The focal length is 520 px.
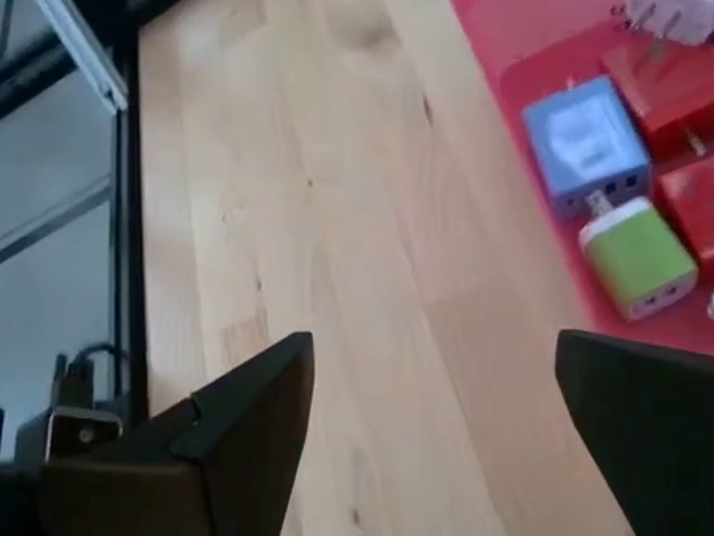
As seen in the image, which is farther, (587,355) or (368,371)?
(368,371)

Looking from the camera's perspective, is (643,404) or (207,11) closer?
(643,404)

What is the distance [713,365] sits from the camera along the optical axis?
73 millimetres

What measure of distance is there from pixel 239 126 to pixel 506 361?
0.28m

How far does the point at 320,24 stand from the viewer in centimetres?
40.9

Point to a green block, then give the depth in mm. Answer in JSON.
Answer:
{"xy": [638, 258], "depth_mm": 200}

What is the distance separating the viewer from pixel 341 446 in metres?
0.26

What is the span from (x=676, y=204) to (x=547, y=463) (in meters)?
0.12

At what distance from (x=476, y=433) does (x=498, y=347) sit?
0.136 feet

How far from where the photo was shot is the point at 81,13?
50.5 cm

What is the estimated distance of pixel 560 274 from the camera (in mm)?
244

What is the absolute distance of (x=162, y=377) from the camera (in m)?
0.34

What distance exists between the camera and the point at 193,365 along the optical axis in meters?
0.33

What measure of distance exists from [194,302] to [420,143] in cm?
17.9

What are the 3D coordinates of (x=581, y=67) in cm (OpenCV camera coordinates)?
(12.8, -11.4, 28.4)

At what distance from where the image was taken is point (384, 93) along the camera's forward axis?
0.35 meters

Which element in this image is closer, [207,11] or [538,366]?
[538,366]

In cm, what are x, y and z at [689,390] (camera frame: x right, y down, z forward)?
(4.5, 1.7, 6.6)
